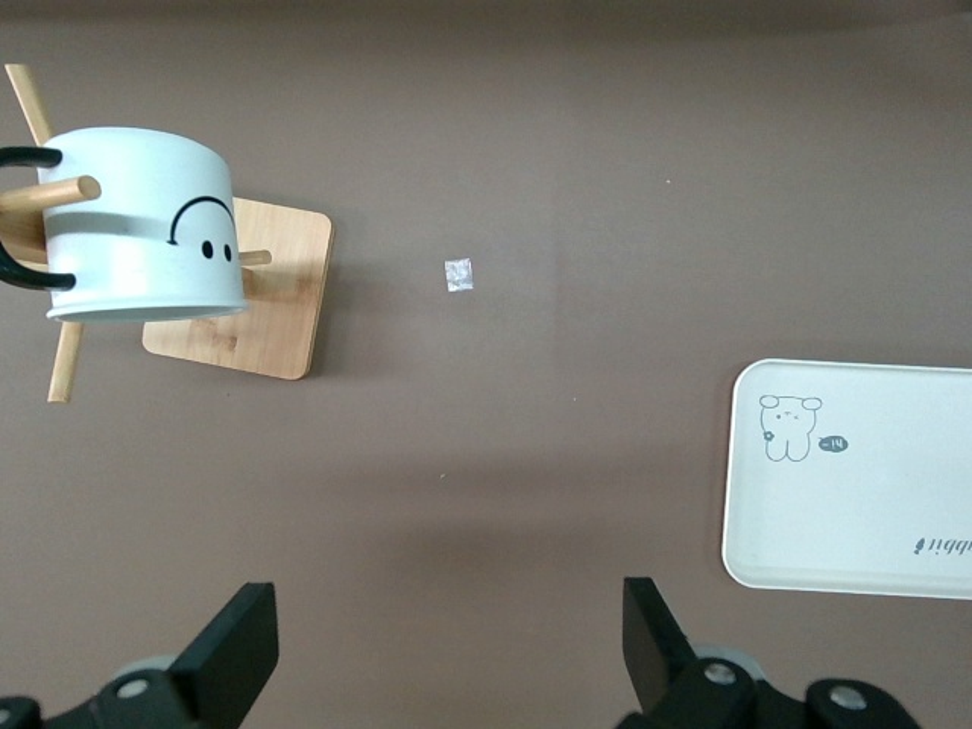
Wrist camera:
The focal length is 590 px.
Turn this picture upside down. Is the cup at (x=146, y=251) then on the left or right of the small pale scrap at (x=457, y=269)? right
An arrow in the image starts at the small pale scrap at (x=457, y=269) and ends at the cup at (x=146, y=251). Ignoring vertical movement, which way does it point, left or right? left
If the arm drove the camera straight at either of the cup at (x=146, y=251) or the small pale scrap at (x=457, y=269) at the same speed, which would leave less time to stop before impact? the cup
